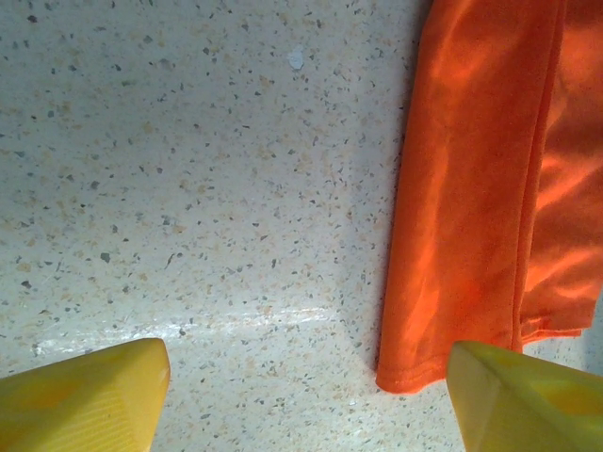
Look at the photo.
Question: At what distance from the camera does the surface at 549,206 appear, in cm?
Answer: Around 25.7 cm.

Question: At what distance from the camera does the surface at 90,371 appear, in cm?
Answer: Around 7.2 cm.

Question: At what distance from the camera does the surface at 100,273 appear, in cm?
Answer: Around 14.5 cm.

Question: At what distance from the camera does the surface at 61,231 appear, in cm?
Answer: Around 13.7 cm.

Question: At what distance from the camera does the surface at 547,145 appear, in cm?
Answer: Around 23.6 cm.

